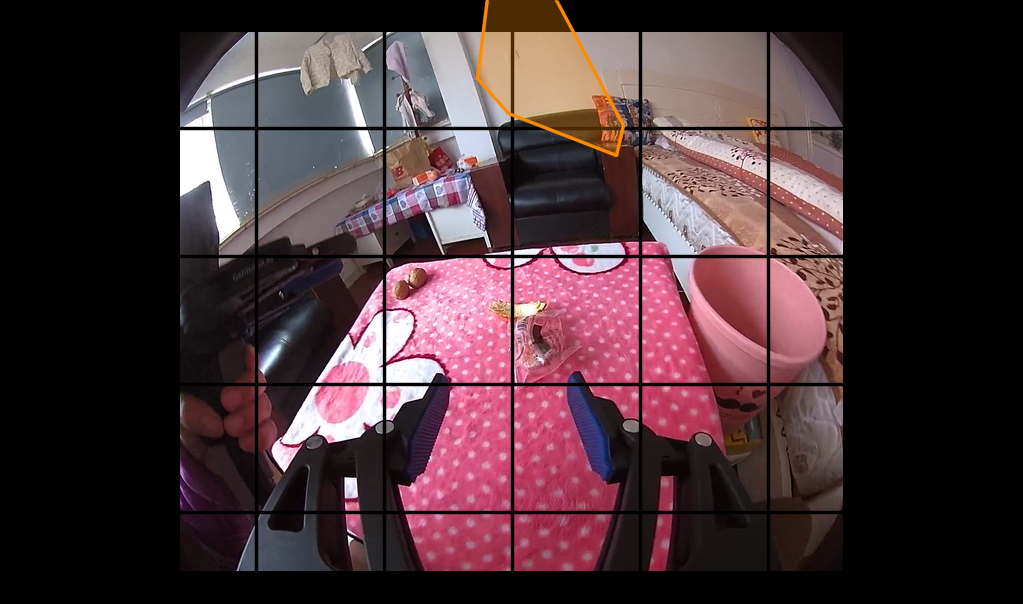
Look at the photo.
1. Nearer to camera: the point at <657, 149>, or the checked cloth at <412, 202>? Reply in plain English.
The point at <657, 149> and the checked cloth at <412, 202> differ in depth, and the closer of them is the point at <657, 149>.
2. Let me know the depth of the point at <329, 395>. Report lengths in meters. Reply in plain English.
The point at <329, 395> lies at roughly 0.28 metres from the camera.
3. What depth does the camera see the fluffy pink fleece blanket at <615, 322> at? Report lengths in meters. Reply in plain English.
The fluffy pink fleece blanket at <615, 322> has a depth from the camera of 0.27 metres.
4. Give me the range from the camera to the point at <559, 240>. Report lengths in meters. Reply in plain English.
Seen from the camera, the point at <559, 240> lies at a depth of 1.43 metres.
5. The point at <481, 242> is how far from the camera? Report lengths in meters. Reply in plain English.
Seen from the camera, the point at <481, 242> lies at a depth of 1.73 metres.
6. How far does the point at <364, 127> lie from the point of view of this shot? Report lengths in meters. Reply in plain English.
The photo places the point at <364, 127> at a depth of 1.72 metres.
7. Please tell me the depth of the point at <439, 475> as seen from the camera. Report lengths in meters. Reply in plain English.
The point at <439, 475> sits 0.18 metres from the camera.
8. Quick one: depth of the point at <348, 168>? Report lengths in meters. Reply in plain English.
The range from the camera to the point at <348, 168> is 1.67 metres.
